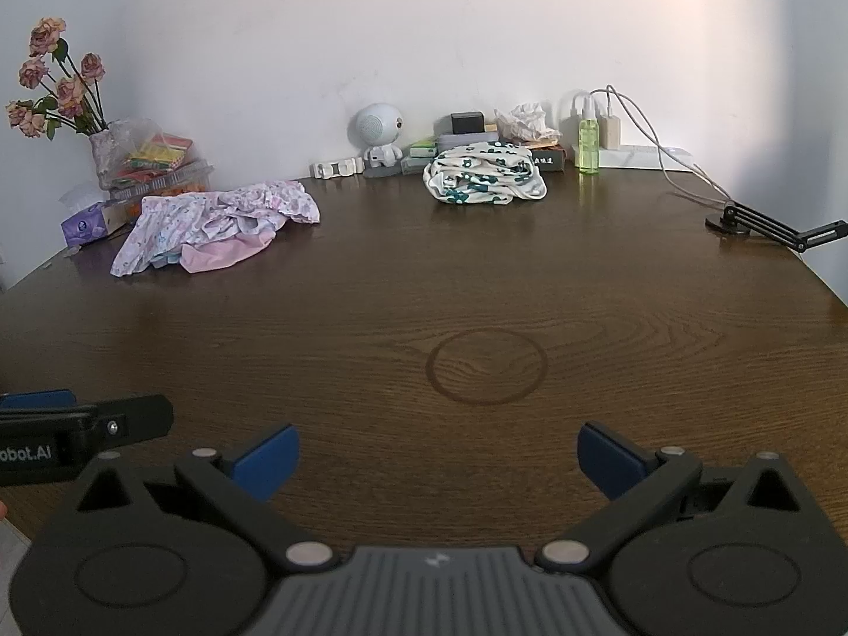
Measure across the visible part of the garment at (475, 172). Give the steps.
True span ≈ 15.2 cm
Endpoints: (424, 172), (539, 172)
Span in the image = 539 − 424 = 115 px
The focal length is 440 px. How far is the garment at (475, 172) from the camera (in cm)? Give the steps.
Depth = focal length × true span ÷ span in the image = 440 × 15.2 ÷ 115 = 58.2 cm
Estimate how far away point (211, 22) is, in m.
0.673
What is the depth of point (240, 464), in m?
0.091
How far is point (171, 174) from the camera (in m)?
0.762
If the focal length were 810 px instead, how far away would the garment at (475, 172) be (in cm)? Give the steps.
Depth = focal length × true span ÷ span in the image = 810 × 15.2 ÷ 115 = 107.1 cm
